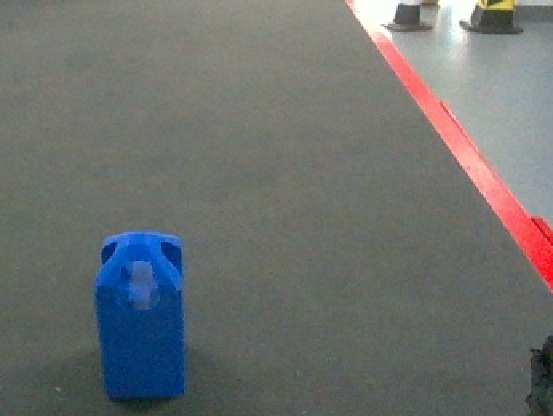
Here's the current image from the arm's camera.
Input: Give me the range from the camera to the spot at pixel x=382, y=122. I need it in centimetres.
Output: The depth is 75.8 centimetres.
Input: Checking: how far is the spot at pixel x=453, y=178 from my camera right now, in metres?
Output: Around 0.642 metres.
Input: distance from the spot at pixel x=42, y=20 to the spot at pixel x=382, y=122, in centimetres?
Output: It comes to 65.1 centimetres.
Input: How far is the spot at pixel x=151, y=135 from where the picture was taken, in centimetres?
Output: Close to 68.9 centimetres.
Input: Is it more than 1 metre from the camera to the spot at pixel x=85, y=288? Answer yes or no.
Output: No.
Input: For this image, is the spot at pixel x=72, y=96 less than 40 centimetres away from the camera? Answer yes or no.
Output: No.
